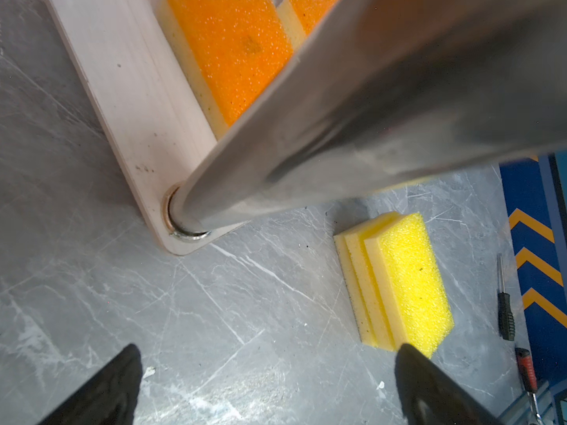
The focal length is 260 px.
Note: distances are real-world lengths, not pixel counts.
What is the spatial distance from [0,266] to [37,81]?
0.359 feet

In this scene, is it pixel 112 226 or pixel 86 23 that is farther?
pixel 112 226

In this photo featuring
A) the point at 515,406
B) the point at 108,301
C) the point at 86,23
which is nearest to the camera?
the point at 86,23

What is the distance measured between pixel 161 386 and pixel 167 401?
12 millimetres

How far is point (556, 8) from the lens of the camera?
0.03m

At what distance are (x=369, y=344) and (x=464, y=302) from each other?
0.817 feet

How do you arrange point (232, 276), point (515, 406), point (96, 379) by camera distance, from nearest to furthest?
point (96, 379), point (232, 276), point (515, 406)

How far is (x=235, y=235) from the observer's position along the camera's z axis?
8.88 inches

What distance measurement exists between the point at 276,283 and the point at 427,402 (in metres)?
0.17

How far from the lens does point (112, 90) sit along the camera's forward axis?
0.13m

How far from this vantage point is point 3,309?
0.459ft

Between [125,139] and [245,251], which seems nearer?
[125,139]

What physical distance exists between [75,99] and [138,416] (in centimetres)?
20.3

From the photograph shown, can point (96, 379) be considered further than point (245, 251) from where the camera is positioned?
No

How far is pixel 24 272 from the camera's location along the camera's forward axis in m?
0.15

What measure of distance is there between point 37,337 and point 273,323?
164 mm

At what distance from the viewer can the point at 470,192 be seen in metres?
0.51

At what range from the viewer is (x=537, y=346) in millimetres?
607

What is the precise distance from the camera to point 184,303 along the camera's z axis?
0.20 meters

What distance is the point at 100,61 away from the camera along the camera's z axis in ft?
0.41

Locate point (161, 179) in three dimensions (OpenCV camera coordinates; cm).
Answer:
(-6.5, -1.7, 13.5)

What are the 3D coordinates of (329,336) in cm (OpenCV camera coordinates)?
(4.6, 11.9, 27.2)

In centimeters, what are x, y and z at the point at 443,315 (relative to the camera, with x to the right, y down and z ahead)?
(16.0, 9.7, 27.4)
